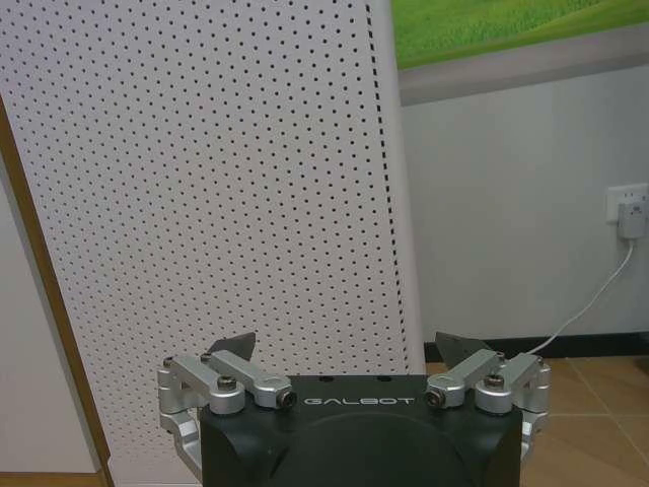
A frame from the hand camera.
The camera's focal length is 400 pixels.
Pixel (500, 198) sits 0.977 metres from the camera.
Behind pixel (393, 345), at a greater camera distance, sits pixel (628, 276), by 0.421 metres.
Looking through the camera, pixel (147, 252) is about 0.573 metres away.
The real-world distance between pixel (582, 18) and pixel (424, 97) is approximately 0.360 metres.
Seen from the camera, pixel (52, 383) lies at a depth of 0.717 metres.
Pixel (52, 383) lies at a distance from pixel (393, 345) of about 0.623 metres.
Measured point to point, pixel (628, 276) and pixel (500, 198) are 0.366 metres apart.
